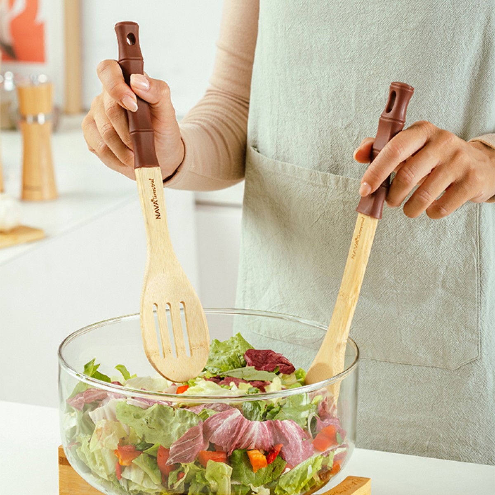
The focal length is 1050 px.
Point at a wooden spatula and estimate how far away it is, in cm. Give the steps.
Position in the image: (160, 245)
Opposite edges: (123, 22), (182, 381)
Span in pixels = sqrt((182 - 123)**2 + (381 - 22)**2) = 364 px
Actual span ~ 30.7 cm
Depth = focal length * actual span / span in pixels = 1050 * 30.7 / 364 = 88.6 cm
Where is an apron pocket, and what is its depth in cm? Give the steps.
Position in the image: (395, 274)
Opposite edges: (243, 213), (477, 321)
Span in pixels = sqrt((477 - 243)**2 + (321 - 213)**2) = 258 px
Actual span ~ 27.9 cm
Depth = focal length * actual span / span in pixels = 1050 * 27.9 / 258 = 113.5 cm
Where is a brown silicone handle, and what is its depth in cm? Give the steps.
Position in the image: (143, 109)
Opposite edges: (125, 22), (147, 166)
Span in pixels = sqrt((147 - 125)**2 + (166 - 22)**2) = 146 px
Actual span ~ 12.5 cm
Depth = focal length * actual span / span in pixels = 1050 * 12.5 / 146 = 89.9 cm
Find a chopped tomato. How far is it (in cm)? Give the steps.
Position in the image: (211, 457)
Opposite edges: (197, 457), (226, 456)
Span in pixels = sqrt((226 - 197)**2 + (457 - 456)**2) = 29 px
Actual span ~ 2.1 cm
Depth = focal length * actual span / span in pixels = 1050 * 2.1 / 29 = 76.0 cm
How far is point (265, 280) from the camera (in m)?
1.221
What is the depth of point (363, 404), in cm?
116.1
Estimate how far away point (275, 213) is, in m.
1.207
